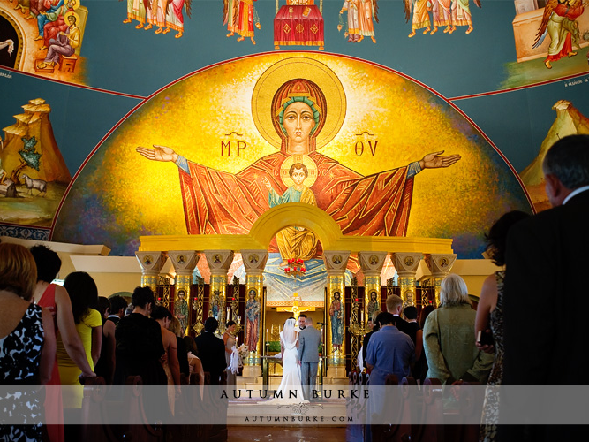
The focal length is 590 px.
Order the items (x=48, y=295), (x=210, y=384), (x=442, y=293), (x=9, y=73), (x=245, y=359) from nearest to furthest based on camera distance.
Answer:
1. (x=48, y=295)
2. (x=442, y=293)
3. (x=210, y=384)
4. (x=245, y=359)
5. (x=9, y=73)

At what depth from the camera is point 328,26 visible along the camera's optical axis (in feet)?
65.6

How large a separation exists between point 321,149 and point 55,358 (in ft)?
59.7

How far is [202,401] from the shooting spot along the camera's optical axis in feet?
22.9

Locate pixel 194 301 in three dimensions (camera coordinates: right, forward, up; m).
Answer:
(-2.62, 15.60, -2.12)

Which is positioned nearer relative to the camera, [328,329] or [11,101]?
[328,329]

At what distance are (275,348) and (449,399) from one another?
1334 centimetres

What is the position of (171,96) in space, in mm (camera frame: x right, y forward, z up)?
(-4134, 20032, 4180)

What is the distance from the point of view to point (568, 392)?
2027 mm

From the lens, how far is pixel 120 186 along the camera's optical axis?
1975cm

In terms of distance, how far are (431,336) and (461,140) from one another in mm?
16440

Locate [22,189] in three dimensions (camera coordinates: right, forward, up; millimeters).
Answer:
(-8188, 17952, 944)

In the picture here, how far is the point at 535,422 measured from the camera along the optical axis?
6.88ft

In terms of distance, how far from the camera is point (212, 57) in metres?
20.0

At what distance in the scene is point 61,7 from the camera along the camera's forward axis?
18.4 metres

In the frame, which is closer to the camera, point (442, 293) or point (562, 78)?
point (442, 293)

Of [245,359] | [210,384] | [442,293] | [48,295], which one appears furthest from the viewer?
[245,359]

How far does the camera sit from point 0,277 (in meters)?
3.01

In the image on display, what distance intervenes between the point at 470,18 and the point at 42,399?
19.4 metres

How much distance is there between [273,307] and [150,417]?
17.2m

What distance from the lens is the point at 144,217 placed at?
1996 cm

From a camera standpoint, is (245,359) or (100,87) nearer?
(245,359)

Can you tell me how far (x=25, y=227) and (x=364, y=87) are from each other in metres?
11.9
